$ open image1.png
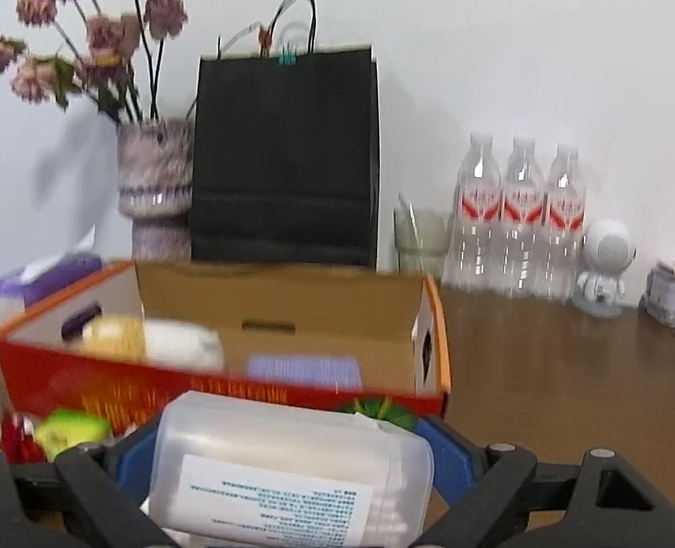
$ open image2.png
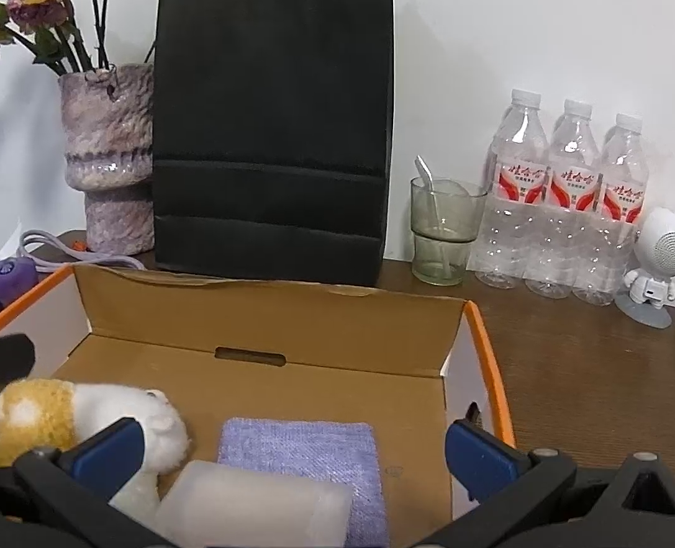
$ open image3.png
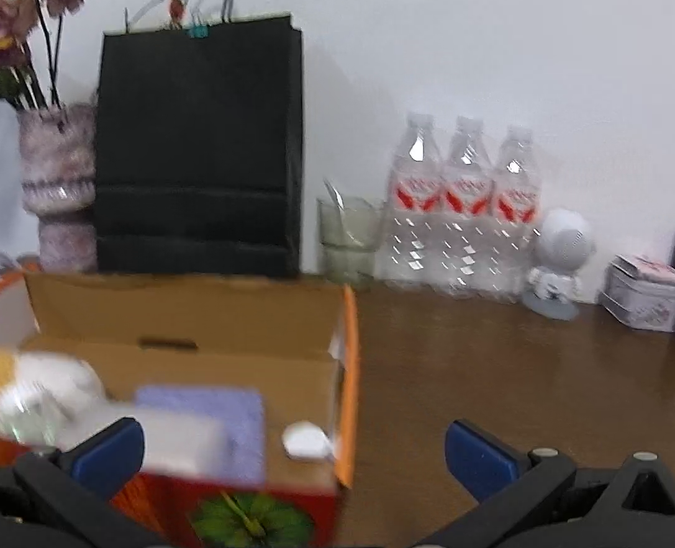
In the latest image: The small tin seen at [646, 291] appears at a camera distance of 518 millimeters.
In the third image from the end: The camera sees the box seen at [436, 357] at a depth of 289 millimeters.
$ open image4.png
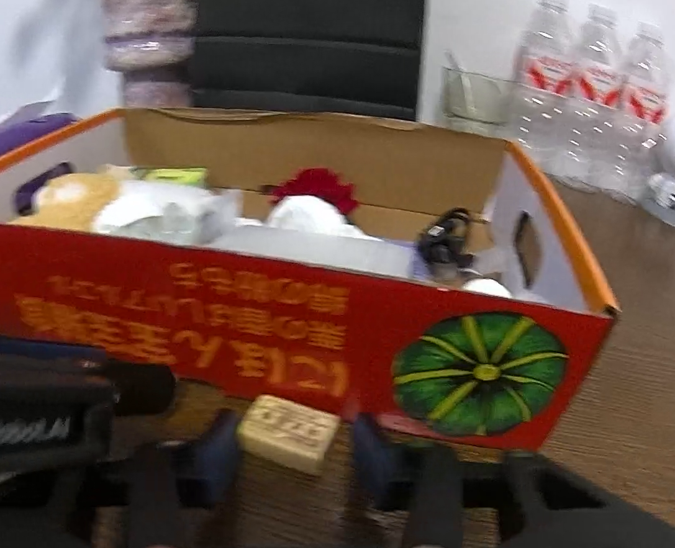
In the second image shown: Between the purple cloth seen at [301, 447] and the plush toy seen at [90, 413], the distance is 128 millimeters.
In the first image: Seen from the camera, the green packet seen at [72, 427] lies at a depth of 262 millimeters.
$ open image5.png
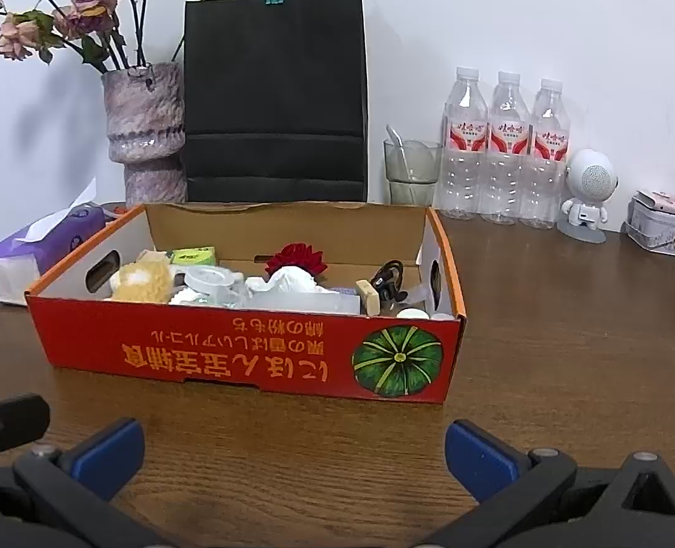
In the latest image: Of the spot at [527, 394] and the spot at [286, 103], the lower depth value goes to the spot at [527, 394].
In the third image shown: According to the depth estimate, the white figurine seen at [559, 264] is 541 millimeters from the camera.
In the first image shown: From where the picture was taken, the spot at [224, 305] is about 491 millimeters away.
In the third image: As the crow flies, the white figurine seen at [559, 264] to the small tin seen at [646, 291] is 138 millimeters.
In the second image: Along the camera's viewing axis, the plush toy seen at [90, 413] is 223 millimeters out.
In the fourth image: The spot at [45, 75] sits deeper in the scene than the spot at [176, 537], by 591 millimeters.
